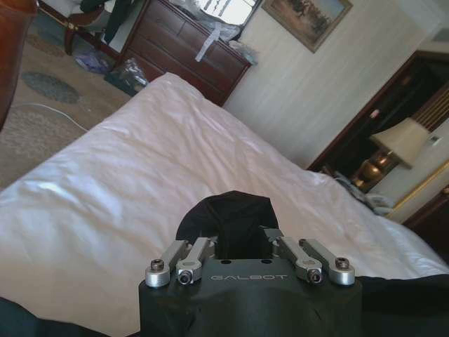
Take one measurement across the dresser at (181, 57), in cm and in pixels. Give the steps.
Real size ≈ 111.5 cm
Edge pixels: (139, 25), (230, 94)
Size in pixels = √((230 − 139)² + (94 − 25)²) = 114 px
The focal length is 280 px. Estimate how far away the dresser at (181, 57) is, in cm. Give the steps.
Distance from the camera = focal length × real size ÷ size in pixels = 280 × 111.5 ÷ 114 = 273.9 cm
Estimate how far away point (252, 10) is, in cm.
301.3
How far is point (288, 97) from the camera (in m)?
3.489
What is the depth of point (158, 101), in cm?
106.8
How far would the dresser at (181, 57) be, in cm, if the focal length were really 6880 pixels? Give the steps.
Distance from the camera = focal length × real size ÷ size in pixels = 6880 × 111.5 ÷ 114 = 6729.1 cm
